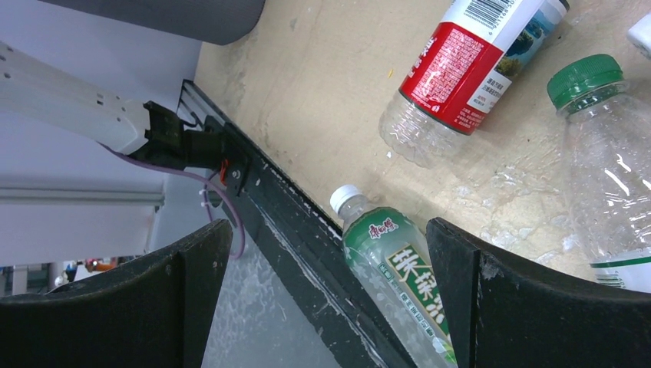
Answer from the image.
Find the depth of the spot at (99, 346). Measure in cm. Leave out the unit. 6.5
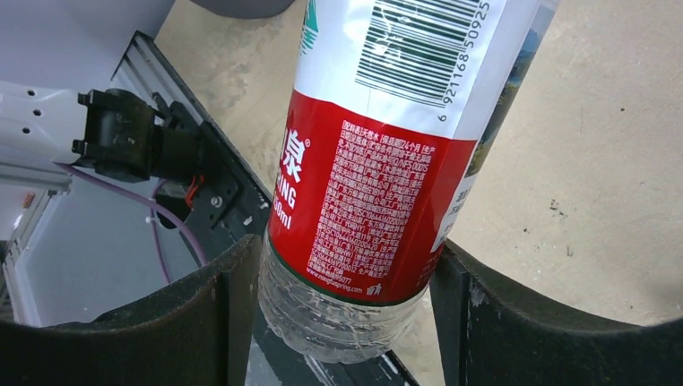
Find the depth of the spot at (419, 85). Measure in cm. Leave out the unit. 8.2
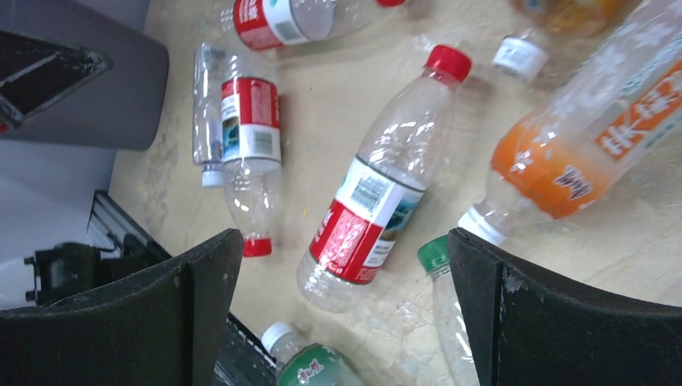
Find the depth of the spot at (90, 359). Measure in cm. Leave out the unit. 6.2
